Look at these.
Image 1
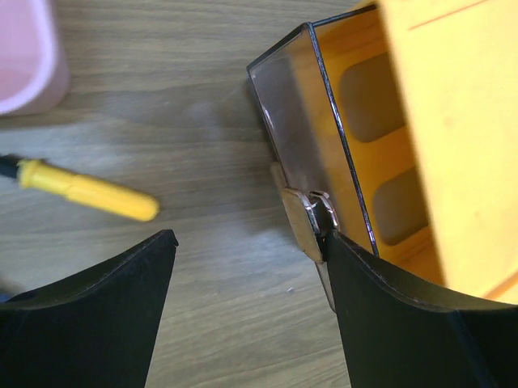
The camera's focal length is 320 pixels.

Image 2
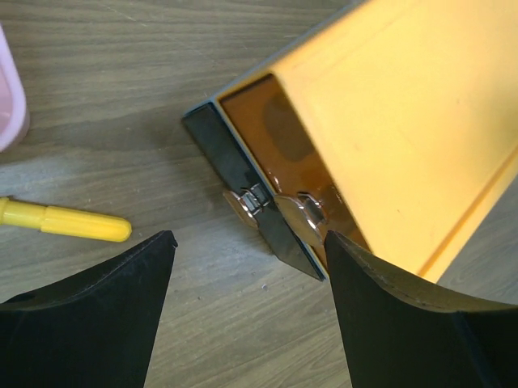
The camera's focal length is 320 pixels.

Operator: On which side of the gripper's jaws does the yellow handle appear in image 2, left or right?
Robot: Left
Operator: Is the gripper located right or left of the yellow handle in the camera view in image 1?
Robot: Right
